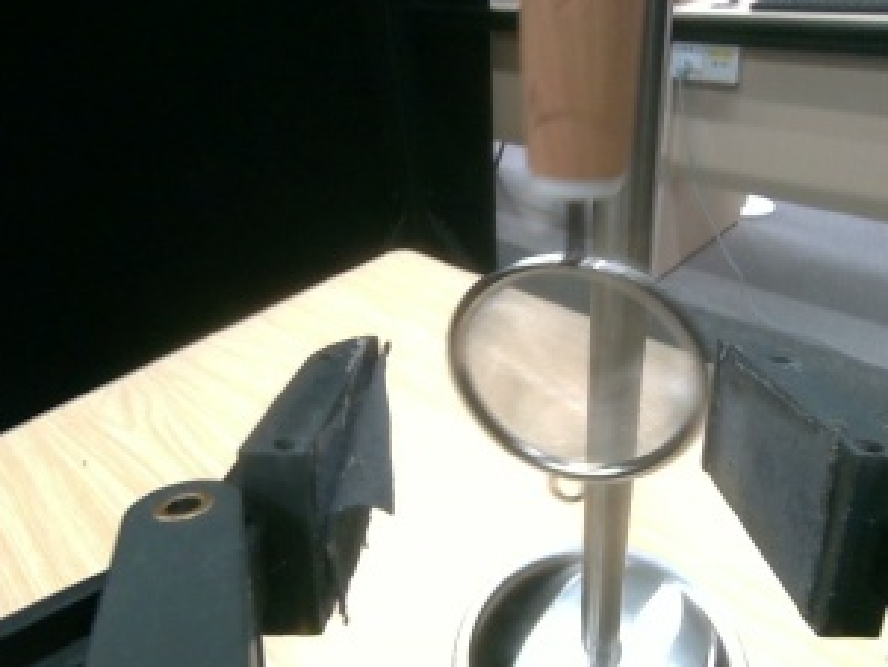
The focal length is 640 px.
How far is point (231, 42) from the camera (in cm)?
111.1
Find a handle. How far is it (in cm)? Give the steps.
Location: (579, 19)
Edge pixels: (526, 91), (635, 91)
Span in pixels = 635 - 526 = 109 px
True span ≈ 2.0 cm
Depth = focal length · true span / span in pixels = 640 · 2.0 / 109 = 11.7 cm
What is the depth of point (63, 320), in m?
1.018
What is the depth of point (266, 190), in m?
1.263
